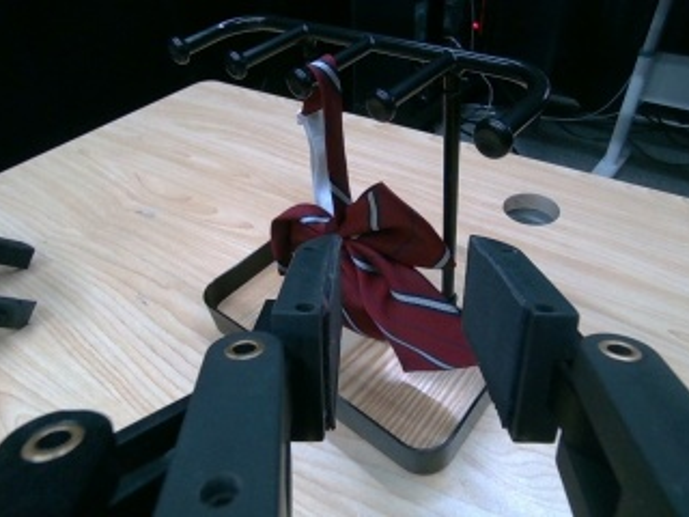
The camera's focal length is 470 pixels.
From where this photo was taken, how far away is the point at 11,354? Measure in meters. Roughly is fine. I'd estimate 0.35 m.
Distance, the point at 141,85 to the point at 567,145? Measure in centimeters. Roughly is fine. It's about 144 cm.
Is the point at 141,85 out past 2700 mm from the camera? no
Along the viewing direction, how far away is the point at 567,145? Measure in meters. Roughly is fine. 1.71 m from the camera.
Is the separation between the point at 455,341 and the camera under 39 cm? yes
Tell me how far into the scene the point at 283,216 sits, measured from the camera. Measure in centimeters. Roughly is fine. Approximately 28 cm.
